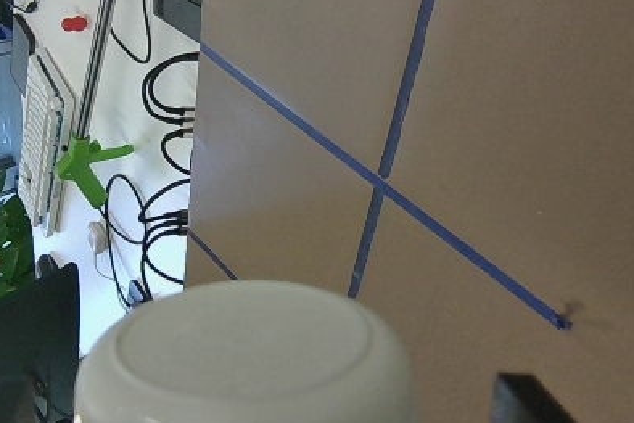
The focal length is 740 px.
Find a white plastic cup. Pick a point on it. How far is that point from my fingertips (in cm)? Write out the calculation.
Where the fingertips would meet: at (258, 399), depth ≈ 16.0 cm
White plastic cup: at (255, 396), depth ≈ 11.6 cm
Forward = object depth - fingertip depth = 11.6 - 16.0 = -4.4 cm
Right of the fingertips ≈ -0.4 cm
Down from the fingertips ≈ -1.7 cm
Distance = sqrt(forward^2 + right^2 + down^2) = sqrt((-4.4)^2 + (-0.4)^2 + (-1.7)^2) = 4.7 cm
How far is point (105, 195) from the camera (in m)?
1.12
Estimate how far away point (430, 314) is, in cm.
55.9
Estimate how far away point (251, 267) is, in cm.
75.7
